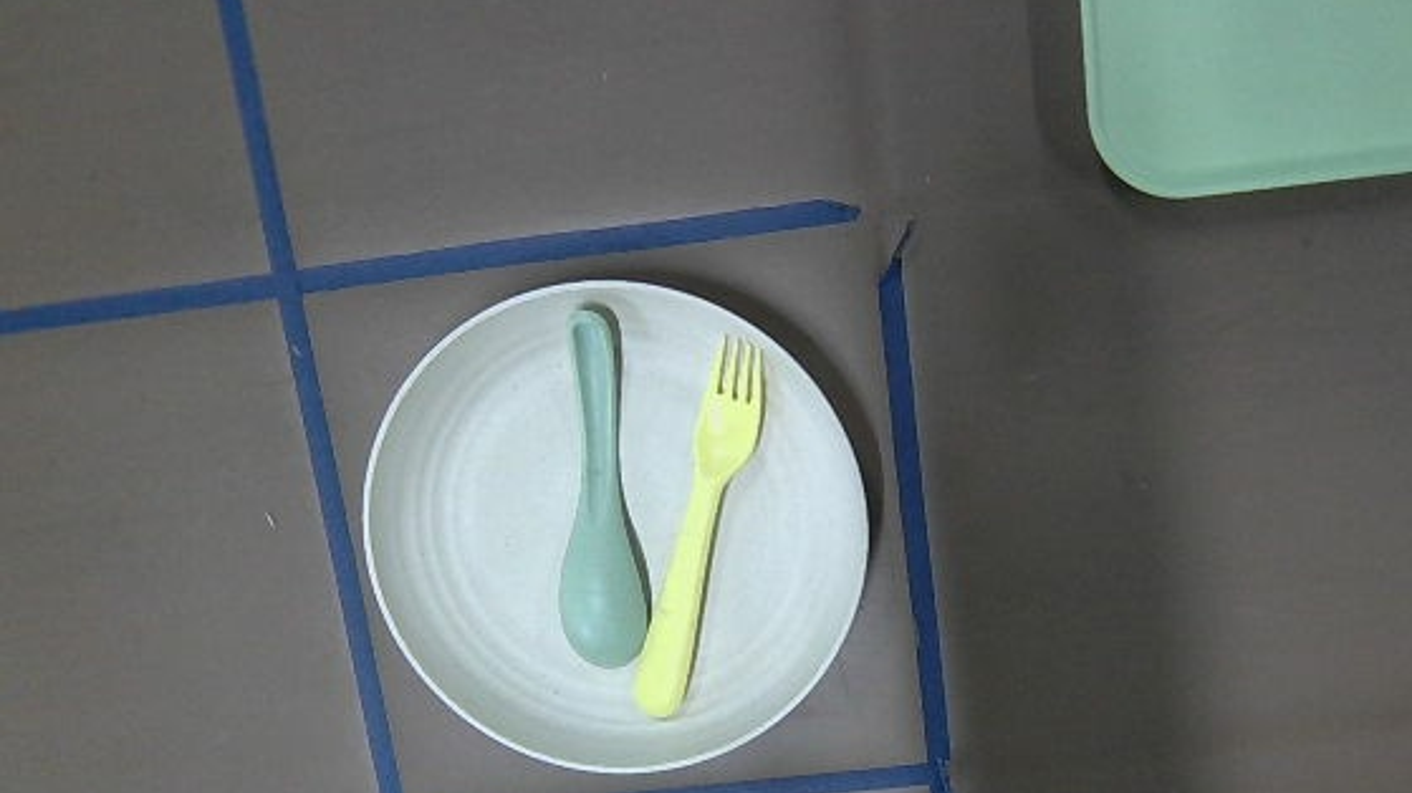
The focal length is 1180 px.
Question: Verify: width of the plate near (x=473, y=455) > 30 cm? Yes or no?
Answer: no

Question: how far away is the plate near (x=473, y=455) from the fork near (x=733, y=402)
Answer: Approximately 11.1 cm.

